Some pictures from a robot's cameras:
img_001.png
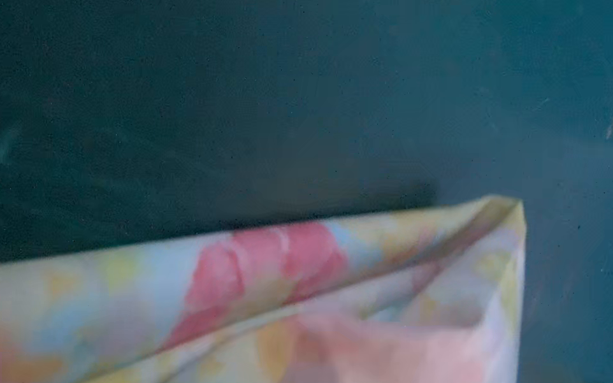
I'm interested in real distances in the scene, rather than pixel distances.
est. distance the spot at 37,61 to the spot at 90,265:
31 mm
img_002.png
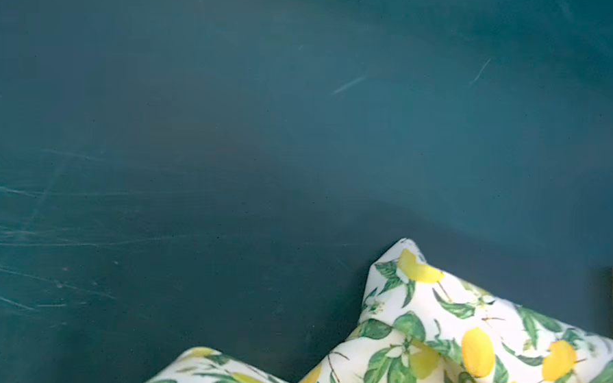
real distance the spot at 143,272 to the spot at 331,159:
117 mm
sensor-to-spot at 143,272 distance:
218 mm
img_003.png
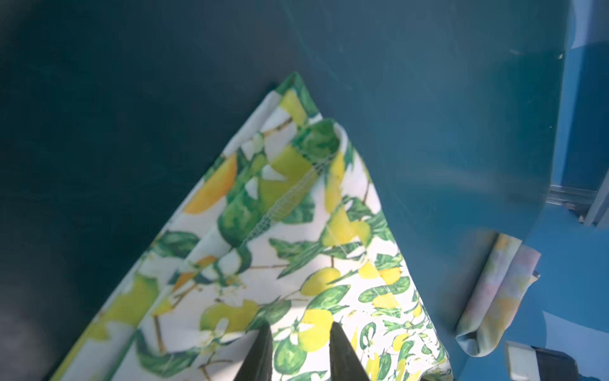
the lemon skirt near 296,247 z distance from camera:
74 mm
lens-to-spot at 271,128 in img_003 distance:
66 mm
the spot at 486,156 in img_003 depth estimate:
189 mm
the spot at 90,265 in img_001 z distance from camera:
69 mm
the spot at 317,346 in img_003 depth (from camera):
102 mm
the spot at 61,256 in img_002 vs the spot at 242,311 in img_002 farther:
The spot at 242,311 in img_002
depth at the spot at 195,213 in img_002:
230 mm
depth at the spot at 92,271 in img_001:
69 mm
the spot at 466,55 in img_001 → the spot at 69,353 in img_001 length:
123 mm
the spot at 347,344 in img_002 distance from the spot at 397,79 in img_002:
149 mm
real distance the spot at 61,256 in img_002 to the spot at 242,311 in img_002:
91 mm
